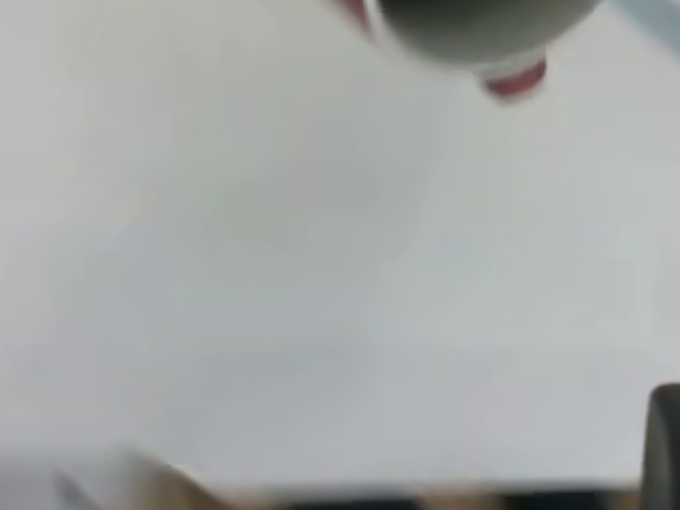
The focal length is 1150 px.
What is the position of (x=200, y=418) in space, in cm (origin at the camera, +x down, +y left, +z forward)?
(7.1, 6.0, 50.8)

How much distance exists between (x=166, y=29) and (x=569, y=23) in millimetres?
132

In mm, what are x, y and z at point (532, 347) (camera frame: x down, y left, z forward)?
(47, -97, 577)

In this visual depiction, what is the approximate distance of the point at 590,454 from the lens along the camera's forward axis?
0.68m

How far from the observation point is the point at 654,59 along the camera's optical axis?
0.47 meters

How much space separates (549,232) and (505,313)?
0.166 ft

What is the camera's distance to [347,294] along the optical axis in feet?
1.61

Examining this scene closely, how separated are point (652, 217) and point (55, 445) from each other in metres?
0.29

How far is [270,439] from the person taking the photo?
53.9 cm

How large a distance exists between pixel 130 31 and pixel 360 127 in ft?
0.33

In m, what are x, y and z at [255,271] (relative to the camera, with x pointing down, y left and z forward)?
(0.007, 0.033, 0.458)

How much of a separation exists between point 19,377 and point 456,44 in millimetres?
234

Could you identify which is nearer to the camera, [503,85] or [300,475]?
[503,85]

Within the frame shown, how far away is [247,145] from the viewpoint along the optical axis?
0.41 metres

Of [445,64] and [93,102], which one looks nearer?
[445,64]

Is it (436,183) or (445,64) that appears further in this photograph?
(436,183)

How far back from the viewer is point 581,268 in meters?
0.55

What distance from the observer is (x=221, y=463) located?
0.54 metres

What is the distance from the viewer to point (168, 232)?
0.43m

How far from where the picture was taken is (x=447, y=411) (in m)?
0.58

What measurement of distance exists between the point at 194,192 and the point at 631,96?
0.19 meters

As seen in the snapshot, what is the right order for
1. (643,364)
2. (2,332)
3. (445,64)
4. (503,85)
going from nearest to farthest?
(445,64), (503,85), (2,332), (643,364)

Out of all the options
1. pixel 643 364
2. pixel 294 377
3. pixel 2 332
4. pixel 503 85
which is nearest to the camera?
pixel 503 85
